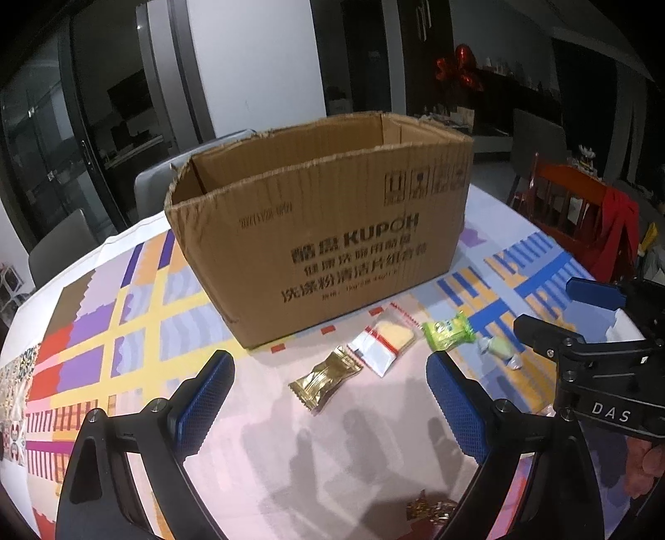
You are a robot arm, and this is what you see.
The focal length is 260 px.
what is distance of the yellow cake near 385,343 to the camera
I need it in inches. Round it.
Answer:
8 in
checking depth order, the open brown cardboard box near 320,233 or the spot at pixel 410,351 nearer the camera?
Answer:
the open brown cardboard box near 320,233
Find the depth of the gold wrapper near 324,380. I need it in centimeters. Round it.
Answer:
19 cm
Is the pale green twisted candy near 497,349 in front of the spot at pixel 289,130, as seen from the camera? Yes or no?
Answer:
yes
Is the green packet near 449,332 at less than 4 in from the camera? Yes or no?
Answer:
no
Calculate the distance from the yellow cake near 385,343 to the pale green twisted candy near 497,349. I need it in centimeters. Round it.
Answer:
10 cm
